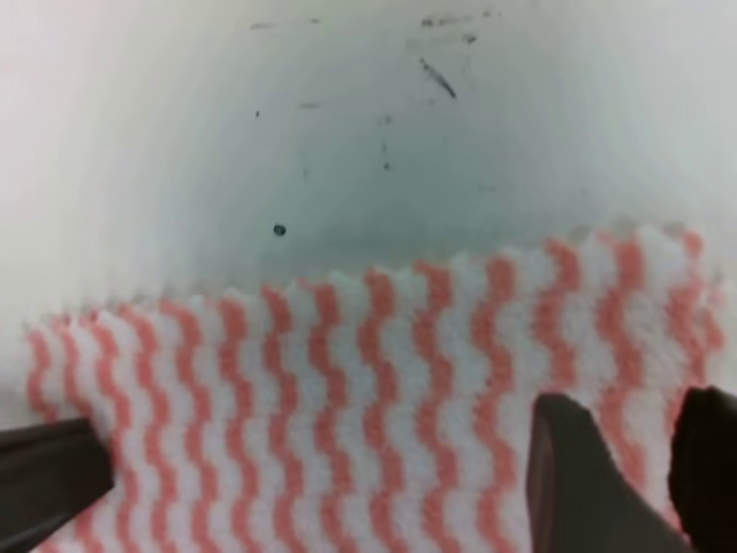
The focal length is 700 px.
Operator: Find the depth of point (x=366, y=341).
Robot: Somewhere near 187 mm.
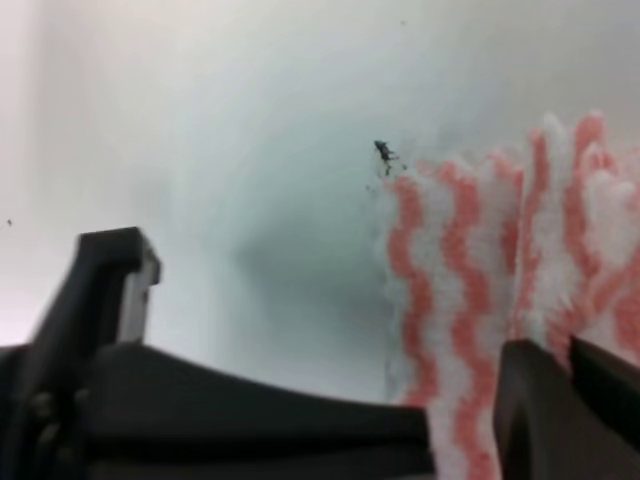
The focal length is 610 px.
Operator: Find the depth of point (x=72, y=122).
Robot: Somewhere near 232 mm.
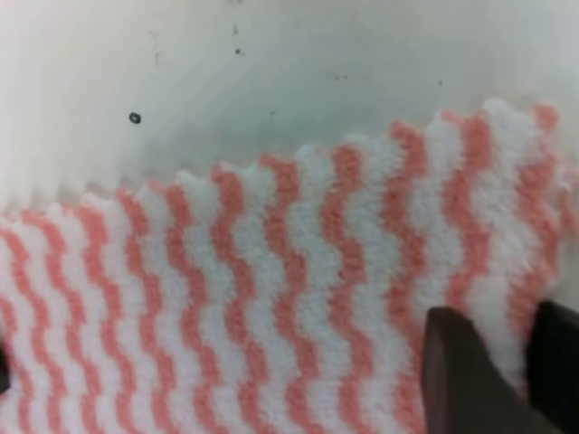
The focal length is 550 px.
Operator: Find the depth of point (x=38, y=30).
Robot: Somewhere near 123 mm.
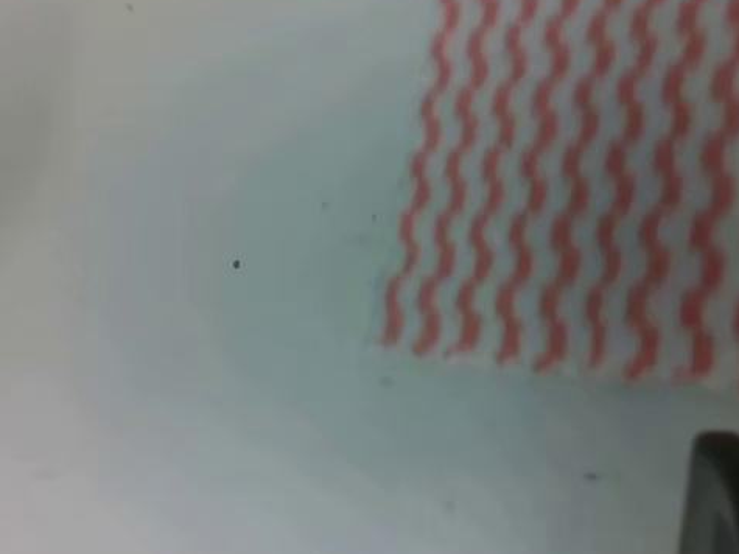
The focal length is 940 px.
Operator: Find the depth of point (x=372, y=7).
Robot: Somewhere near 289 mm.
